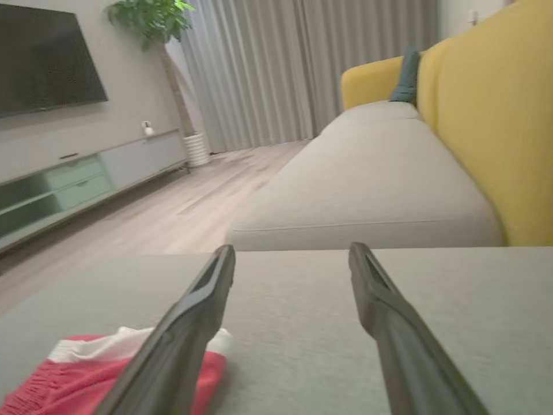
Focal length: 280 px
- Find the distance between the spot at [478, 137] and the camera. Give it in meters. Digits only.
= 0.63
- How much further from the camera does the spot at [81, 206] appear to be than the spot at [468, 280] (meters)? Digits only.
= 1.91
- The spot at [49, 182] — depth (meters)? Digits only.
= 1.99
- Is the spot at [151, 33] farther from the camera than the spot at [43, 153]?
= yes
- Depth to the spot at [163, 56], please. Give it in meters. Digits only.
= 3.33
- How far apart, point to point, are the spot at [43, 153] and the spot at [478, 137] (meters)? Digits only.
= 2.78
